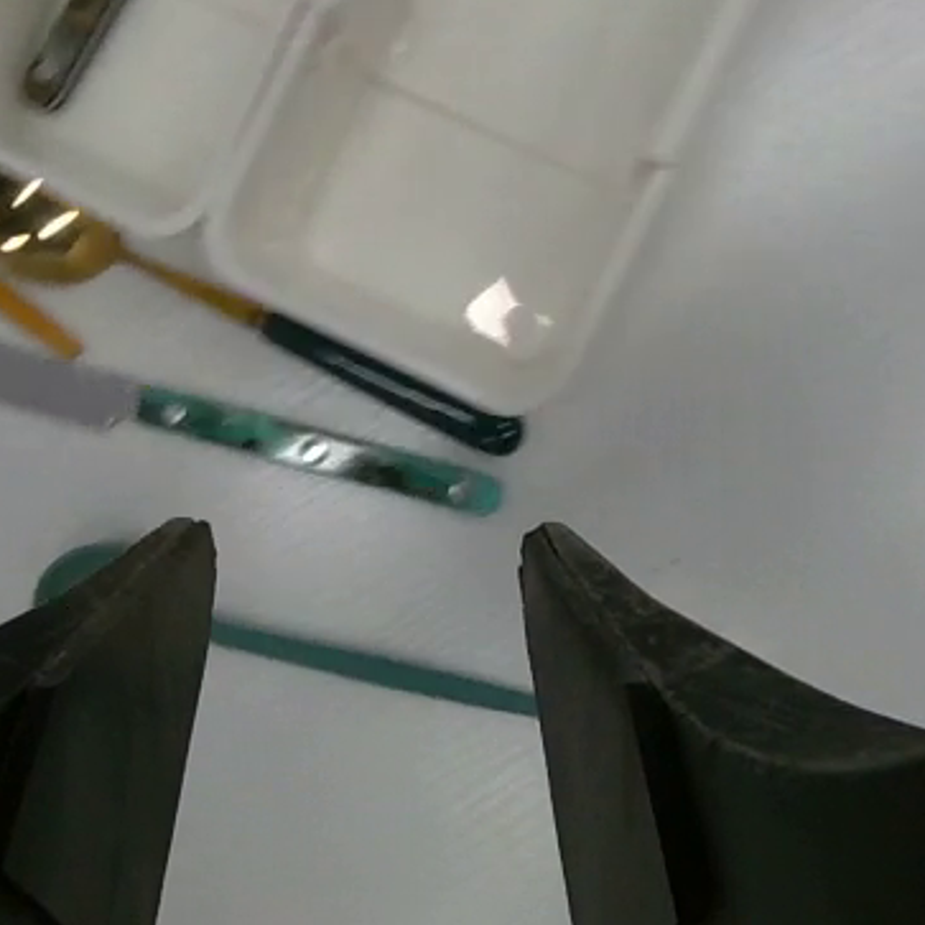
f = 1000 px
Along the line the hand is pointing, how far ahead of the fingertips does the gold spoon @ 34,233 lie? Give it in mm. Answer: Around 157 millimetres forward.
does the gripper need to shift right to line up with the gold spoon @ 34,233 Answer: No
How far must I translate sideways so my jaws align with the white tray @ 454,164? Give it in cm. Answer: That's 2.2 centimetres right.
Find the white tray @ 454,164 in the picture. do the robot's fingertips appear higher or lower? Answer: The robot's fingertips are lower in the picture.
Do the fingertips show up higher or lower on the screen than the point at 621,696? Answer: The fingertips are higher in the picture.
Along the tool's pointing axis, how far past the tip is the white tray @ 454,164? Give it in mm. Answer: 161 millimetres more.
